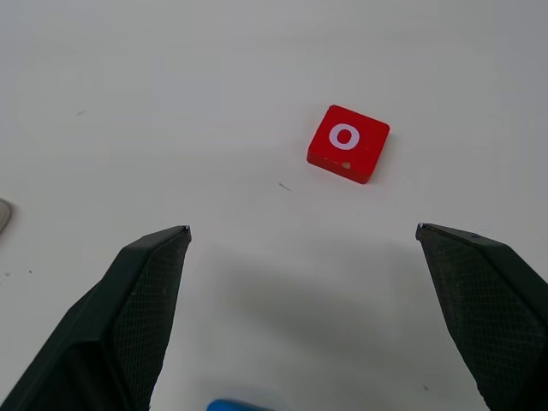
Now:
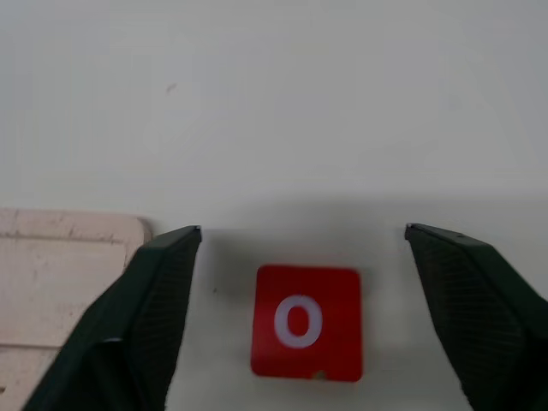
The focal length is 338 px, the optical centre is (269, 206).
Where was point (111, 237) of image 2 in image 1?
out of view
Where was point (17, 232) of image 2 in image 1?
out of view
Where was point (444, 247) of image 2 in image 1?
on the gripper
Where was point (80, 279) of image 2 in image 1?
out of view
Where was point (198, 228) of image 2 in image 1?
on the gripper
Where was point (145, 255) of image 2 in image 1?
on the gripper
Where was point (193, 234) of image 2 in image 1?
on the gripper
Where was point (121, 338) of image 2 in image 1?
on the gripper
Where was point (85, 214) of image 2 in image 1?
out of view
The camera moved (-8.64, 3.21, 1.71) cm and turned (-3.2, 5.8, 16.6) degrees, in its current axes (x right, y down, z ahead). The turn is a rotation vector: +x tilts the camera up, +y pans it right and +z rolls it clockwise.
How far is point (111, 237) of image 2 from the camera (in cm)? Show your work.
In image 1: out of view, so can't triangulate
Estimated depth ≈ 11.9 cm
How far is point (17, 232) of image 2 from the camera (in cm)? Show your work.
In image 1: out of view, so can't triangulate
Estimated depth ≈ 12.0 cm
